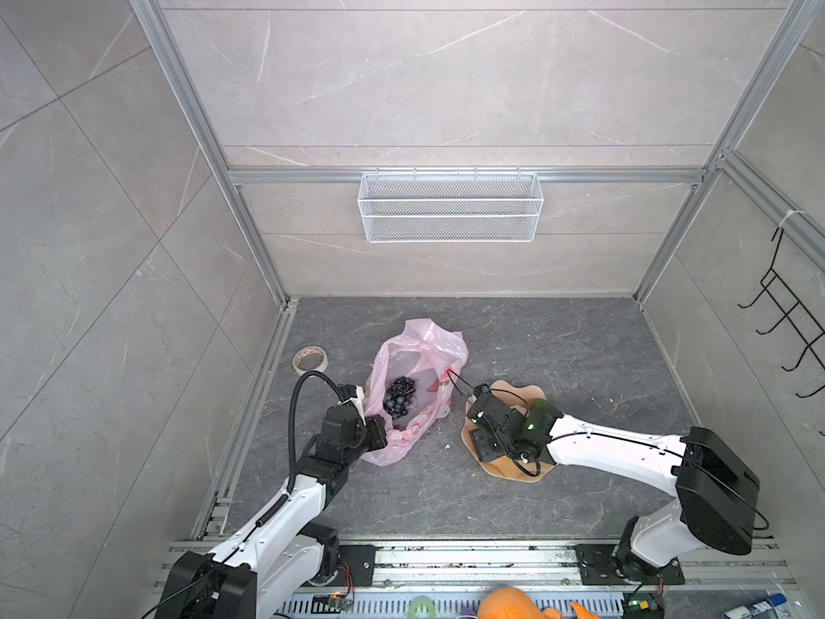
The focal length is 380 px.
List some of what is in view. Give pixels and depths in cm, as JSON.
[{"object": "white wire mesh basket", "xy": [394, 212], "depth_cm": 95.6}]
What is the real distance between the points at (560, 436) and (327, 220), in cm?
83.2
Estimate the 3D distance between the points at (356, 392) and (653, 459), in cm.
56.2
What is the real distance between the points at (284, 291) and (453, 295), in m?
0.556
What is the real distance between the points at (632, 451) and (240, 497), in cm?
81.3
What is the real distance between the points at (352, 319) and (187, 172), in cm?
54.6
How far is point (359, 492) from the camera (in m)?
0.844
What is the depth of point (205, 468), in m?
0.903
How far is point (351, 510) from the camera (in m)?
0.823
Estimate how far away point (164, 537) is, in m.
0.760
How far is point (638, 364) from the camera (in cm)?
106.7
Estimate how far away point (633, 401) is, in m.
0.996
